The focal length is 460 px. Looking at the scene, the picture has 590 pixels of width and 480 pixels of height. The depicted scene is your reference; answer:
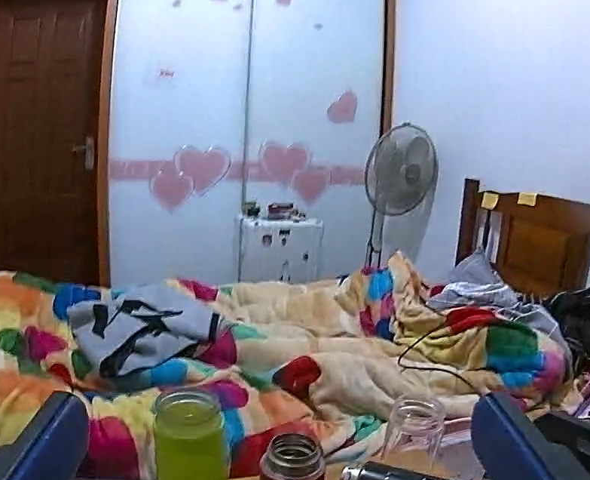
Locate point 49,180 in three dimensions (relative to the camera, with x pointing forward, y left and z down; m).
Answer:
(2.538, 1.496, -0.382)

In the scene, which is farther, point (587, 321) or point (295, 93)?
point (295, 93)

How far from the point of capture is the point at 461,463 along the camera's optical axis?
2.227 ft

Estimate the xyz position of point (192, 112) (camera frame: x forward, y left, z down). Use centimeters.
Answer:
(222.0, 50.7, -64.2)

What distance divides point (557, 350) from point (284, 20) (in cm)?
204.4

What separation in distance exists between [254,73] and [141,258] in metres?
1.10

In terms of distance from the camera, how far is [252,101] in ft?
7.52

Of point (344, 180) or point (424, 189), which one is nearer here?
point (424, 189)

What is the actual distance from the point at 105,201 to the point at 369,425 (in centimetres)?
180.3

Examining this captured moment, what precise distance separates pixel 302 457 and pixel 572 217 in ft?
4.49

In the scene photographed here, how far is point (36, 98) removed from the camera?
2.42 metres

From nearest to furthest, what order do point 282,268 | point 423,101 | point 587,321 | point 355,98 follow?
point 587,321, point 282,268, point 423,101, point 355,98

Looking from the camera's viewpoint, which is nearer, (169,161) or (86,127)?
(169,161)

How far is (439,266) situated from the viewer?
2.13m

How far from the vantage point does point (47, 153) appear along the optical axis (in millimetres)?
2505

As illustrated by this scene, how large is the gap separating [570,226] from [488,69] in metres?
0.78

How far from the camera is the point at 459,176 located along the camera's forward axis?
1982mm

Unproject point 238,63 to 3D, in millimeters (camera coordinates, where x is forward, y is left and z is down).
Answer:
(2237, 283, -900)

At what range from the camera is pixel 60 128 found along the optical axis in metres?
2.50

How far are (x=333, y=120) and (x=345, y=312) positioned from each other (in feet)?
4.74

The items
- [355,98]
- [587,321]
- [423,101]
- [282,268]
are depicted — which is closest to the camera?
[587,321]

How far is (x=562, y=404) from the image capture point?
88.4cm

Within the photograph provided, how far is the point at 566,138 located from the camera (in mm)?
1386
